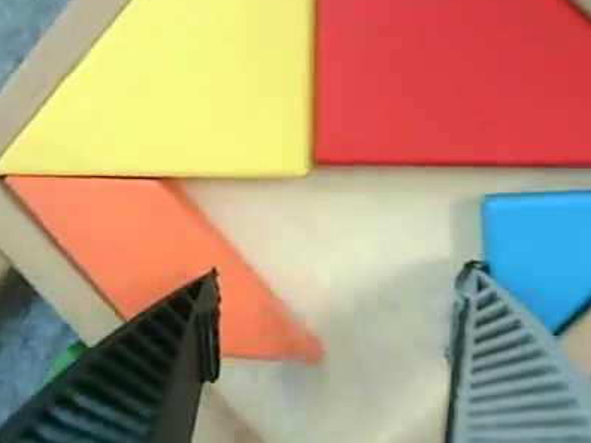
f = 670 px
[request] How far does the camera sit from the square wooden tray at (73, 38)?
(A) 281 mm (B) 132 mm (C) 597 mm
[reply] (B)
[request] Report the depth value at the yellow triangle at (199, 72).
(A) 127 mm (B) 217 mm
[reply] (A)
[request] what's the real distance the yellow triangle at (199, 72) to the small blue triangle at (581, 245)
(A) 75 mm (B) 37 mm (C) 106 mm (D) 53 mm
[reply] (A)
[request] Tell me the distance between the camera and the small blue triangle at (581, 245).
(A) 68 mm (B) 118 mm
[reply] (B)
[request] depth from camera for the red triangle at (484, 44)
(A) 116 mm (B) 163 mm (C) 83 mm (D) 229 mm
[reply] (A)
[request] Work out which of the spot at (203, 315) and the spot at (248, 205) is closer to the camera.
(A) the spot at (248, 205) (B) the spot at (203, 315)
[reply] (B)
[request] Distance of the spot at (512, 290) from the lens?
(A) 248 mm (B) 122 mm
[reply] (B)
